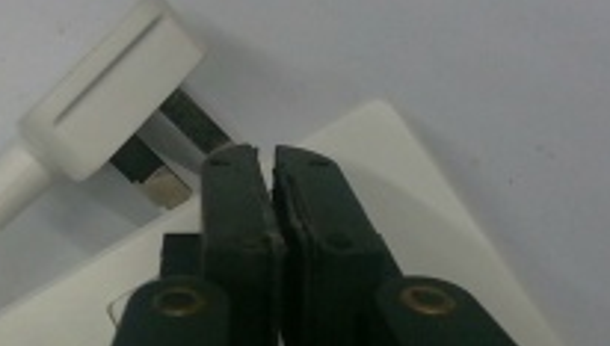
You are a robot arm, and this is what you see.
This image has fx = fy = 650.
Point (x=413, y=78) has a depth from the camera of 0.15 meters.
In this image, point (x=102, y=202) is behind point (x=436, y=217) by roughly 0.02 meters.
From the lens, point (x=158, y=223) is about 0.11 meters away.
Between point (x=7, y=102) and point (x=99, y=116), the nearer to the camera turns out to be point (x=99, y=116).
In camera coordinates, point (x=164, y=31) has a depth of 0.11 meters.
